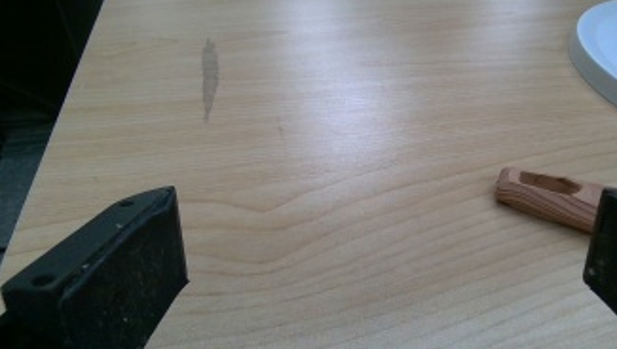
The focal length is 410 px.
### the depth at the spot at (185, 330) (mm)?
about 127 millimeters

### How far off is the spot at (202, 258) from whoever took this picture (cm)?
about 14.8 centimeters

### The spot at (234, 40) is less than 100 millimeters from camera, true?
no

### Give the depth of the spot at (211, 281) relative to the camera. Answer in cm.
about 14.0 centimeters

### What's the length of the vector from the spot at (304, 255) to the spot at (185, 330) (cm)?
about 4.6 centimeters

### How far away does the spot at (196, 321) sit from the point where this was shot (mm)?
about 130 millimeters

